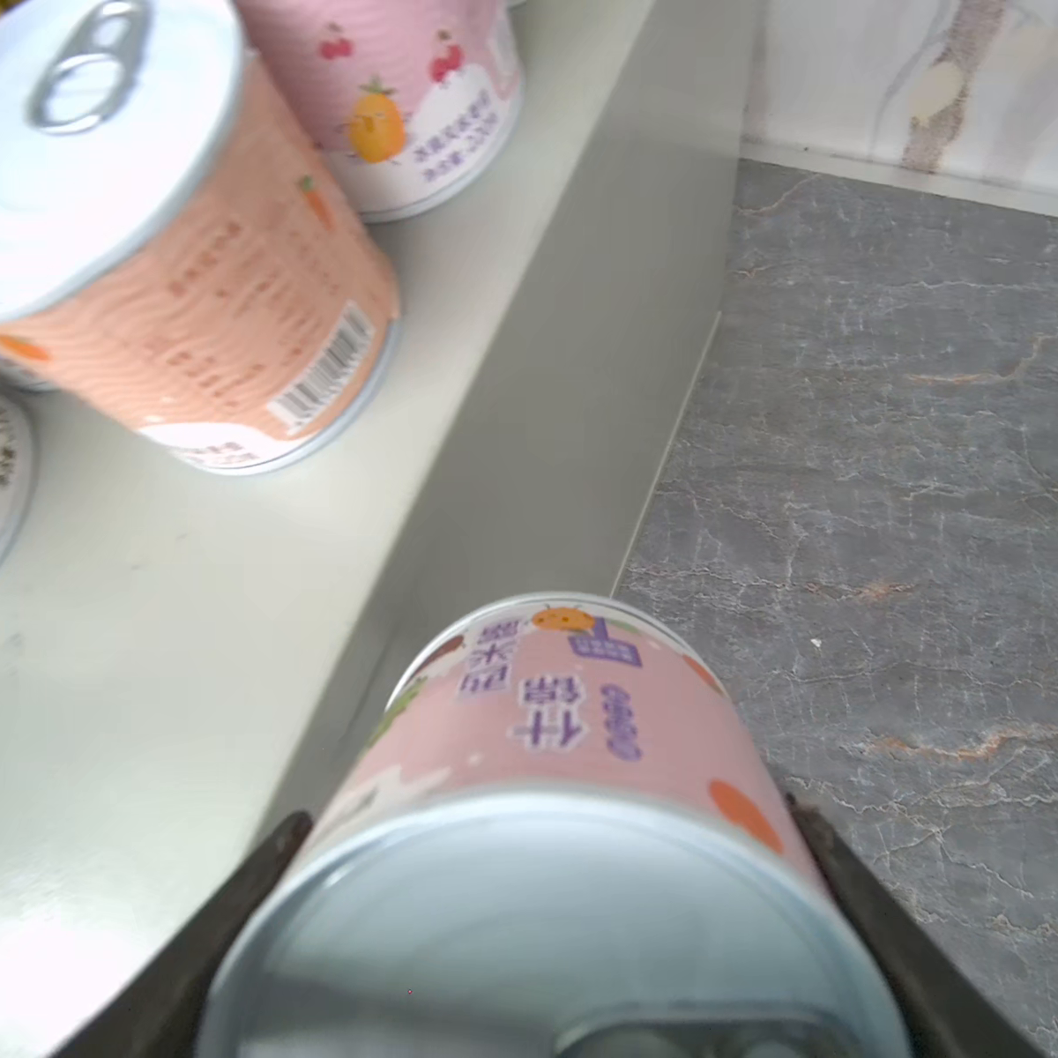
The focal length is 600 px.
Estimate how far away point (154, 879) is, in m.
0.123
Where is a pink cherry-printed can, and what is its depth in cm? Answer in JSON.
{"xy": [394, 75], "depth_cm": 13.4}
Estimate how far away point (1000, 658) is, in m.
0.414
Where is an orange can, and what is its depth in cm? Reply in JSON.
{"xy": [111, 214], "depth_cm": 9.9}
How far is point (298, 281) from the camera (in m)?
0.120
